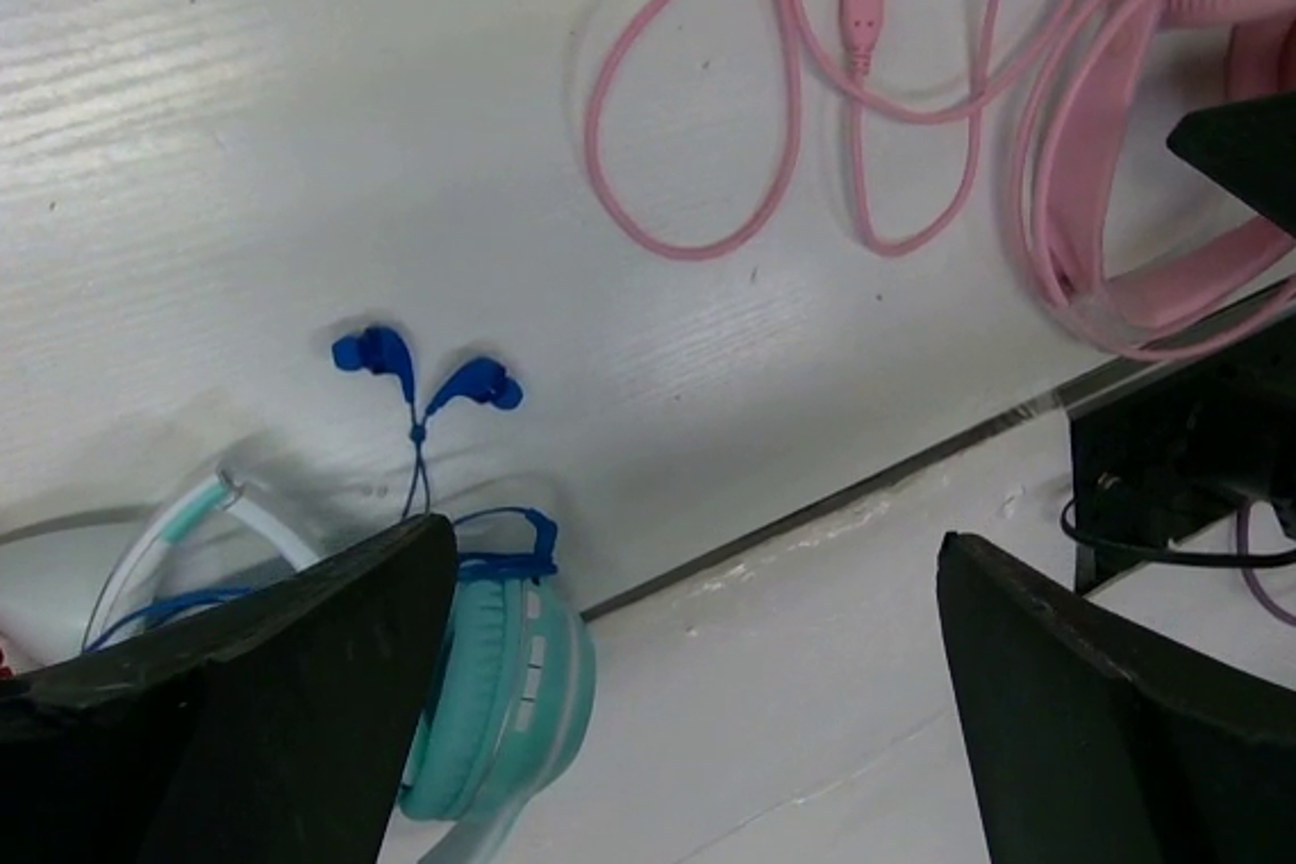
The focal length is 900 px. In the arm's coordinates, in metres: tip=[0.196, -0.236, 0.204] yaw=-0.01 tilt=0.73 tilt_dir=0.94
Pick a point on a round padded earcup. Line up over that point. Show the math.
Round padded earcup: pixel (471, 701)
Where the gripper would land: (460, 339)
Gap right in the picture ≈ -0.019 m
Gap up in the picture ≈ -0.101 m
Picture right, in the arm's axes = (cos(yaw), sin(yaw)) = (cos(-0.01), sin(-0.01)) = (1.000, -0.010)
Picture up, in the arm's axes = (-sin(yaw), cos(yaw)) = (0.010, 1.000)
Move = gap right * picture right + gap up * picture up = -0.019 * (1.000, -0.010) + (-0.101) * (0.010, 1.000) = (-0.020, -0.101) m
Goal = tip + move = (0.196, -0.236) + (-0.020, -0.101) = (0.176, -0.337) m
Length of the move = sqrt((-0.020)^2 + (-0.101)^2) = 0.103 m
Lined up before moving (within 0.02 m)? 0.103 >= 0.02, so no
